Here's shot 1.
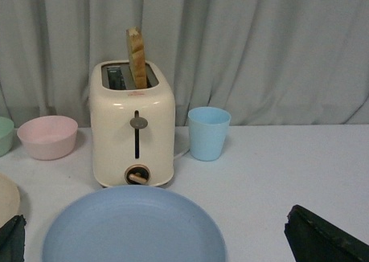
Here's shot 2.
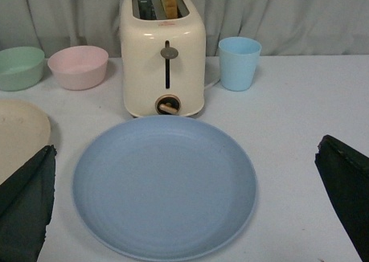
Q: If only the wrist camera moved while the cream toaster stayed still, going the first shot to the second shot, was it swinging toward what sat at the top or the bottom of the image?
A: The bottom
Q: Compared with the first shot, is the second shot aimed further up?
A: No
